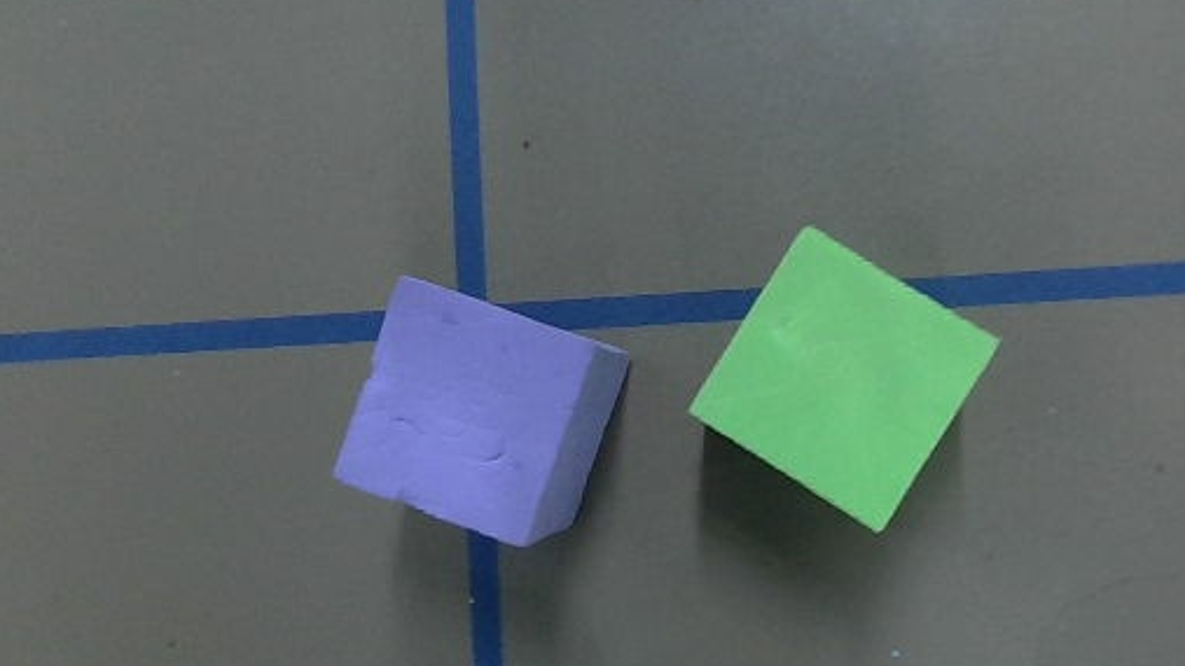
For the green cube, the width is 5.9 centimetres.
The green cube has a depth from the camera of 28.1 centimetres.
